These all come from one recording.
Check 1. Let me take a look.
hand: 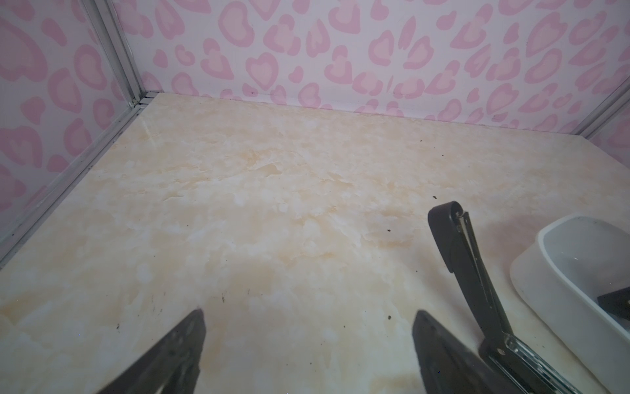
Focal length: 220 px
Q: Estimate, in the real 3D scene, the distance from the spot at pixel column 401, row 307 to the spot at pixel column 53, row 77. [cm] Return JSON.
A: {"result_cm": 60.8}
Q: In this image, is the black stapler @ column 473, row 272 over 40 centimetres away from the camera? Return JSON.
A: {"result": false}
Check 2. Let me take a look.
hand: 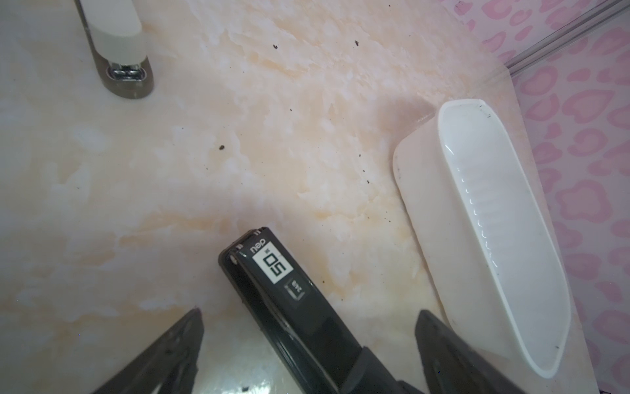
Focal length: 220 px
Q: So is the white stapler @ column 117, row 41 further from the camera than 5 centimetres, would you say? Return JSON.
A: {"result": true}
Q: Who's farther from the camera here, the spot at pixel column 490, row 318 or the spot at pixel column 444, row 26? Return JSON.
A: {"result": "spot at pixel column 444, row 26"}
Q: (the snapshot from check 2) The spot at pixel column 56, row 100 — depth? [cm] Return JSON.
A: {"result_cm": 12.1}
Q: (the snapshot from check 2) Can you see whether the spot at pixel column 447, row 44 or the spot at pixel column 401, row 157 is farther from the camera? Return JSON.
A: {"result": "spot at pixel column 447, row 44"}
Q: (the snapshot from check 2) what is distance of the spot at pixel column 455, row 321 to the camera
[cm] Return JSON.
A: {"result_cm": 22.0}
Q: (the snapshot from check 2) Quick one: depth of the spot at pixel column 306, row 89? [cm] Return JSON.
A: {"result_cm": 21.5}
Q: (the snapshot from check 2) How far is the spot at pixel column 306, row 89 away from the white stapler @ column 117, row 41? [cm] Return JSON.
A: {"result_cm": 14.3}
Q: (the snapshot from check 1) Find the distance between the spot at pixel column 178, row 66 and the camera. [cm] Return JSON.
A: {"result_cm": 49.7}
